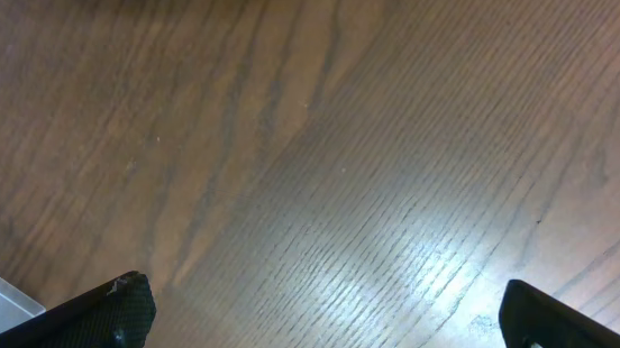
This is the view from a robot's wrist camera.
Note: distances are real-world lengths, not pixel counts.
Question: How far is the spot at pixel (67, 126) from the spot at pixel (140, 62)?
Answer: 5.7 cm.

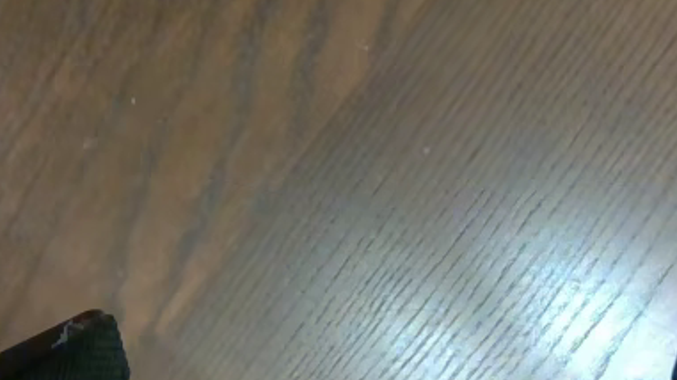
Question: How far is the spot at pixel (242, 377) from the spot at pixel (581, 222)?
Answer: 15.5 cm.

